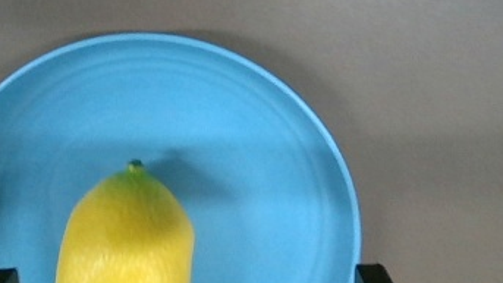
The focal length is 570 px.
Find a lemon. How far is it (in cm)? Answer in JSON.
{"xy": [126, 251], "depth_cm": 22.3}
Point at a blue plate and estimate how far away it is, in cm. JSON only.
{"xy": [257, 173], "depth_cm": 27.4}
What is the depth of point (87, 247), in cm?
22.5
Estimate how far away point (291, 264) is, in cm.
28.0
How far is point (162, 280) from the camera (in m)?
0.23
